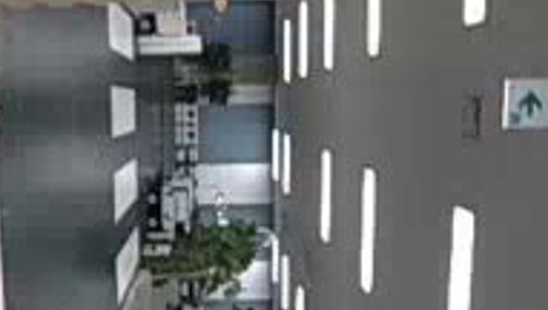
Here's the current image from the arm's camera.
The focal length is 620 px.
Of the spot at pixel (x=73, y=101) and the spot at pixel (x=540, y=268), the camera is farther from the spot at pixel (x=73, y=101).
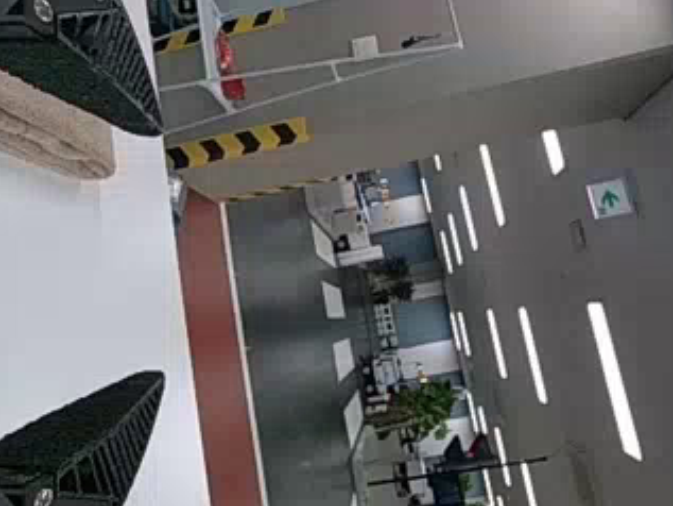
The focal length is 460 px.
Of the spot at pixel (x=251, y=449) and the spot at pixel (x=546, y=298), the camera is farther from the spot at pixel (x=546, y=298).
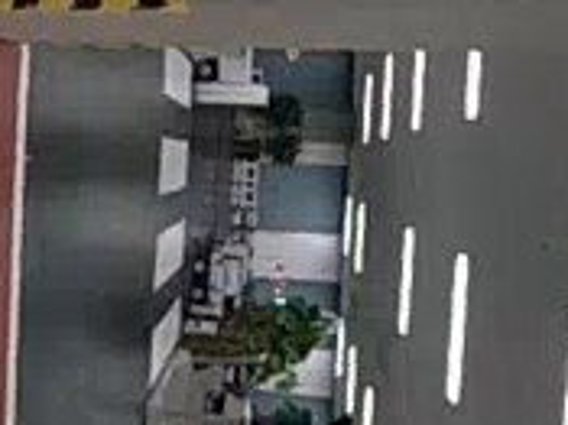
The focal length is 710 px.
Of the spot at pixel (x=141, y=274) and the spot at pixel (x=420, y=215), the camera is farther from the spot at pixel (x=420, y=215).
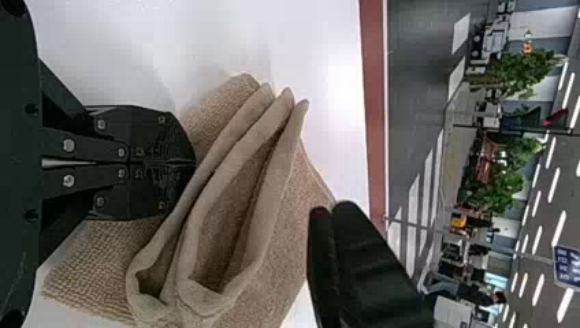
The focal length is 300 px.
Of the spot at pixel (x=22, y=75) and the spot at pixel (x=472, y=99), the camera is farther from the spot at pixel (x=472, y=99).
